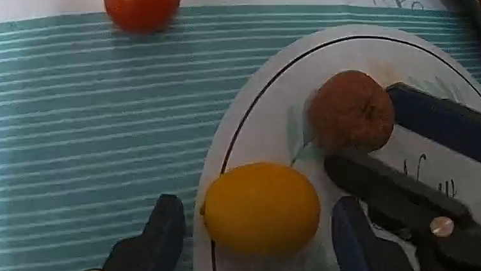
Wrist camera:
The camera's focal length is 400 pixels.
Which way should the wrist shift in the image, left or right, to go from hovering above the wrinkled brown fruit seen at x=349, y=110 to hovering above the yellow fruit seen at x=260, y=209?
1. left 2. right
1
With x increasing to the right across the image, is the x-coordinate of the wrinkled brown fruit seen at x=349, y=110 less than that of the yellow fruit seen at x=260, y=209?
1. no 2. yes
1
